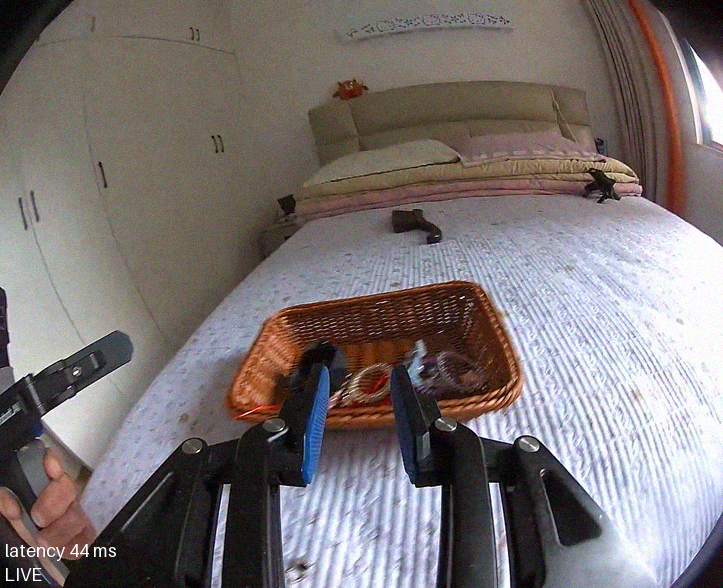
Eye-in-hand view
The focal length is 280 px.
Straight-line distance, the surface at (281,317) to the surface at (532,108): 183.7 cm.
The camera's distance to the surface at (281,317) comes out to 37.8 cm.
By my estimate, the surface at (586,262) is 42.4 cm from the camera.
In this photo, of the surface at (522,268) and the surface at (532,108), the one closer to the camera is the surface at (522,268).
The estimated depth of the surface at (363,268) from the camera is 60.3 cm.
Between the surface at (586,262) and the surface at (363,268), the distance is 48.7 cm.
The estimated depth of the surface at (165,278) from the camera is 107.3 cm.
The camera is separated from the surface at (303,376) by 30.0 cm.
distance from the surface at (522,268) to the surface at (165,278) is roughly 136.7 cm
